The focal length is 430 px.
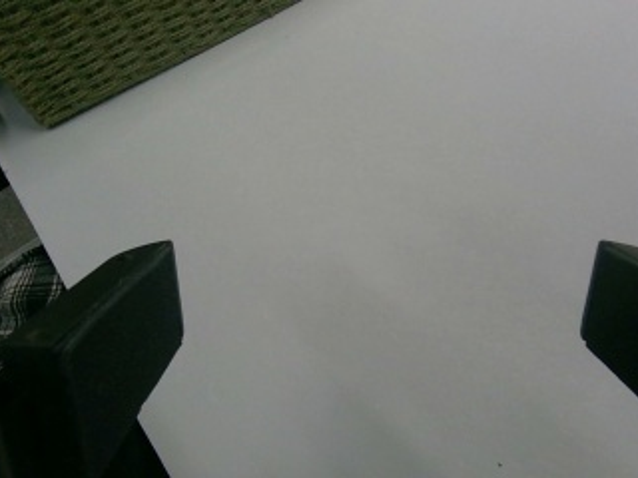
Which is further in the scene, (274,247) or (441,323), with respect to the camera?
(274,247)

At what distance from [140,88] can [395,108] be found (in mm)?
237

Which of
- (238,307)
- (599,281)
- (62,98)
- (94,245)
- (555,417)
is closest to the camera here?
(599,281)

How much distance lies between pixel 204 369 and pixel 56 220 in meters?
0.174

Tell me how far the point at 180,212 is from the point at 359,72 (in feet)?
0.608

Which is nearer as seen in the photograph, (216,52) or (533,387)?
(533,387)

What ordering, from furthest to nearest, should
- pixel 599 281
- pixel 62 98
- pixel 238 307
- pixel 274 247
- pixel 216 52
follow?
pixel 216 52
pixel 62 98
pixel 274 247
pixel 238 307
pixel 599 281

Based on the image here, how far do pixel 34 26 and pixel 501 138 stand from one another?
35.9 centimetres

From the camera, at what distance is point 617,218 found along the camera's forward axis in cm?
23.0

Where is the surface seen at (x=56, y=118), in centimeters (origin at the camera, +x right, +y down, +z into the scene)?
(-22.4, -10.4, 38.1)

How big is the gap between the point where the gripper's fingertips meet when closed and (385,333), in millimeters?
113

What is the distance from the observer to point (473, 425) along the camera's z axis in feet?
0.598

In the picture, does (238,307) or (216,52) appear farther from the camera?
(216,52)

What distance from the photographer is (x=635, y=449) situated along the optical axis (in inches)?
6.50

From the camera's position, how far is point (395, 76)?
34.5cm

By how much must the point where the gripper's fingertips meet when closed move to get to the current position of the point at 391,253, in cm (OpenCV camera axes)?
(2.7, 0.2, 13.2)

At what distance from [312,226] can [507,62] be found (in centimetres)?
21.1

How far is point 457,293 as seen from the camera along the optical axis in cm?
22.1

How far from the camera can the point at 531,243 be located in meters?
0.231

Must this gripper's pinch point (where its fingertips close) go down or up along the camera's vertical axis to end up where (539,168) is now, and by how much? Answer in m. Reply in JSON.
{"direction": "up", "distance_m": 0.050}

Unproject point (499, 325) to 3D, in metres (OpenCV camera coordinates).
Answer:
(0.088, 0.042, 0.207)

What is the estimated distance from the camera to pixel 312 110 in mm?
338

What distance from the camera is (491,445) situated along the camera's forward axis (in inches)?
6.94

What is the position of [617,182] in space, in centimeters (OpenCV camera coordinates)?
(17.5, -3.3, 24.5)

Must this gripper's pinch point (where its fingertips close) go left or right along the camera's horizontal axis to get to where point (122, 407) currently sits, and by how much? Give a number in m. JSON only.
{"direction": "left", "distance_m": 0.046}

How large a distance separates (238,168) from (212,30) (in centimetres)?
18.8

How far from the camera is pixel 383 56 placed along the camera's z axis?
0.367 metres
